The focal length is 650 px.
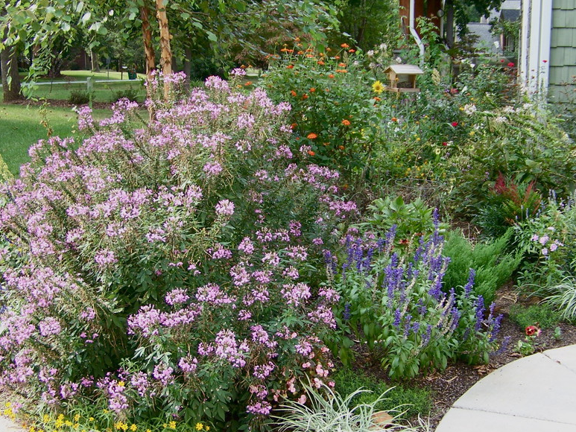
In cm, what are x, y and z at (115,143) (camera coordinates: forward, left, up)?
(334, 89, 38)

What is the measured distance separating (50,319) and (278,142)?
1.62 m

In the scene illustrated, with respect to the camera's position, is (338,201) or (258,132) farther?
(338,201)

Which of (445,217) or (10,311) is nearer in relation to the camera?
(10,311)

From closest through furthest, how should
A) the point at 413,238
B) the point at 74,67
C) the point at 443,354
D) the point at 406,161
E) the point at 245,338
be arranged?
the point at 245,338 < the point at 443,354 < the point at 413,238 < the point at 406,161 < the point at 74,67

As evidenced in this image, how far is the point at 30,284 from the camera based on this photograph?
3.01 meters

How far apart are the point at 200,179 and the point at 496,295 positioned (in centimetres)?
258

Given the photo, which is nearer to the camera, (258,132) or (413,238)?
(258,132)

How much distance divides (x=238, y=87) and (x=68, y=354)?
2.40m

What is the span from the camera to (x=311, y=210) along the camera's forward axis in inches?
150

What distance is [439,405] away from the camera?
334 centimetres

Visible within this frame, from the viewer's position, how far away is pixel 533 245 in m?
4.76

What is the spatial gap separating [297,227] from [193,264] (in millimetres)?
858

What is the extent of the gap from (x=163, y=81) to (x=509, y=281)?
290 centimetres

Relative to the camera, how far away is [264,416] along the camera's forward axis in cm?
299

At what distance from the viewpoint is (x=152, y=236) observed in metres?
2.88

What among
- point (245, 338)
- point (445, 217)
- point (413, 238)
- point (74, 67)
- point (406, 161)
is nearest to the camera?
point (245, 338)

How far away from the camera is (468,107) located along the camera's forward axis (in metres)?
6.46

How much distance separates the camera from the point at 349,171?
558cm

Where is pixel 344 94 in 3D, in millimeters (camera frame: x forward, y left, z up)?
(5475, -475, 1024)

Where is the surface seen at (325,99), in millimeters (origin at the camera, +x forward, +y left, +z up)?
(5404, -309, 968)

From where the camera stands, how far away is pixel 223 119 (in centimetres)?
333

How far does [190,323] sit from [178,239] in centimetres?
38
